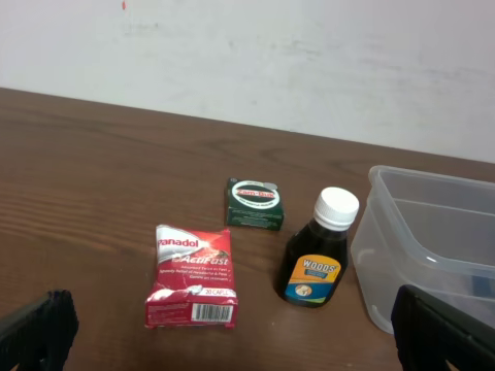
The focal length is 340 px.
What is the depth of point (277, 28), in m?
0.515
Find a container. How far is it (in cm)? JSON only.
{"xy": [452, 230], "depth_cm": 35.8}
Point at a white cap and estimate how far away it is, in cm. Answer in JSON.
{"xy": [337, 205], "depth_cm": 23.9}
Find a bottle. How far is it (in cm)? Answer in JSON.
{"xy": [314, 264], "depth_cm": 26.6}
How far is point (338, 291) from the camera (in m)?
0.318
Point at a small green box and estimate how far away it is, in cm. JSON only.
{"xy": [255, 209], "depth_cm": 36.8}
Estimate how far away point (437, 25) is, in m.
0.499
